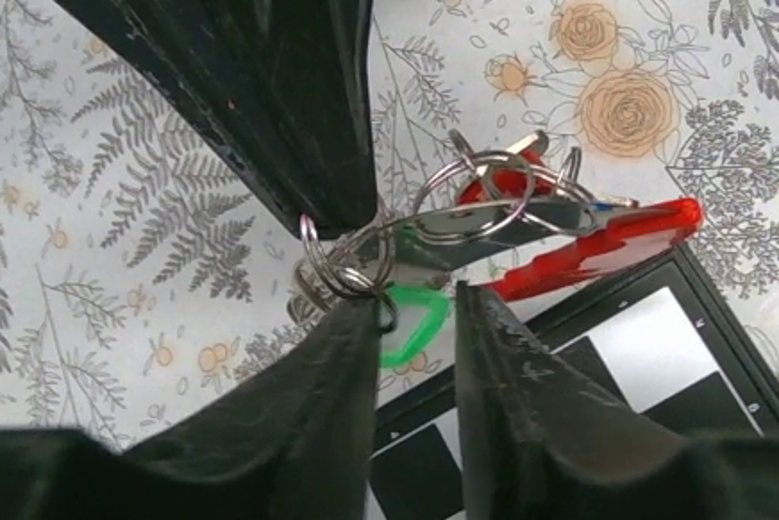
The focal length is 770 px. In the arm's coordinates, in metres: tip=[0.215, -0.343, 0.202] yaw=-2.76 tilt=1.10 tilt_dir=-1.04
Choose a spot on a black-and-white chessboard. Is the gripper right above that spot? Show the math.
Black-and-white chessboard: pixel (645, 331)
Where the gripper would land: (544, 338)
Gap right in the image ≈ 0.042 m
Gap up in the image ≈ 0.002 m
Image right, in the arm's axes = (cos(yaw), sin(yaw)) = (cos(-2.76), sin(-2.76)) = (-0.928, -0.372)
Image up, in the arm's axes = (-sin(yaw), cos(yaw)) = (0.372, -0.928)
Move = gap right · image right + gap up · image up = 0.042 · (-0.928, -0.372) + 0.002 · (0.372, -0.928) = (-0.038, -0.017) m
New position = tip + move = (0.215, -0.343) + (-0.038, -0.017) = (0.177, -0.360) m
Length of the move = √((-0.038)² + (-0.017)²) = 0.042 m
Lined up (within 0.02 m)? 0.042 ≥ 0.02, so no
